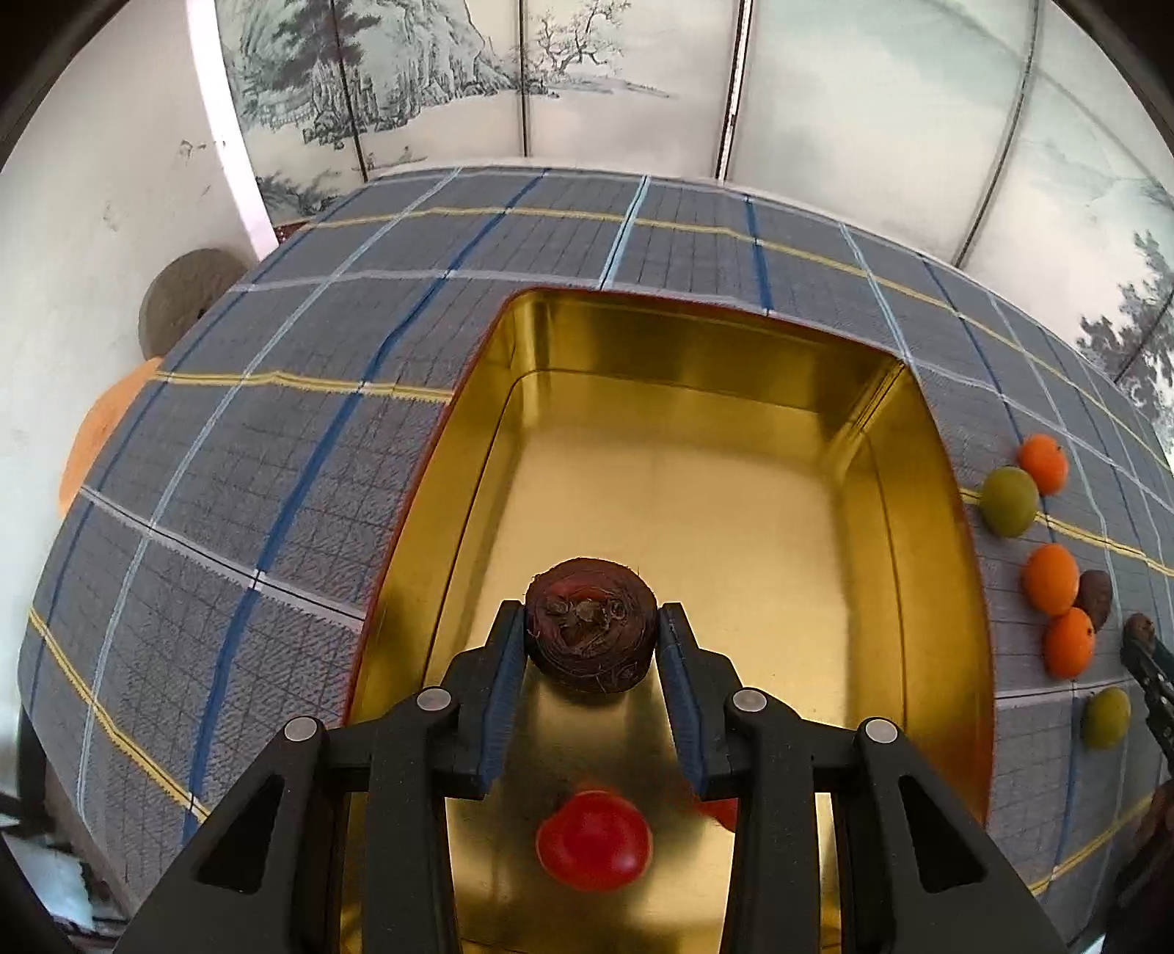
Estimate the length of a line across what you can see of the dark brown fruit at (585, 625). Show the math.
True span ≈ 3.4 cm
Endpoints: (526, 625), (656, 625)
Apparent span = 656 - 526 = 130 px
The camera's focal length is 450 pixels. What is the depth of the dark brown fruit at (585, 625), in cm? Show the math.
Distance = focal length · true span / apparent span = 450 · 3.4 / 130 = 11.8 cm
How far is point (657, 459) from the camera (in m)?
0.18
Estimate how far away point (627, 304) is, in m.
0.17
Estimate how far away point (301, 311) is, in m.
0.25
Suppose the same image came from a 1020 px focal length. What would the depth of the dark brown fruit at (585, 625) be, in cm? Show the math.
Distance = focal length · true span / apparent span = 1020 · 3.4 / 130 = 26.7 cm
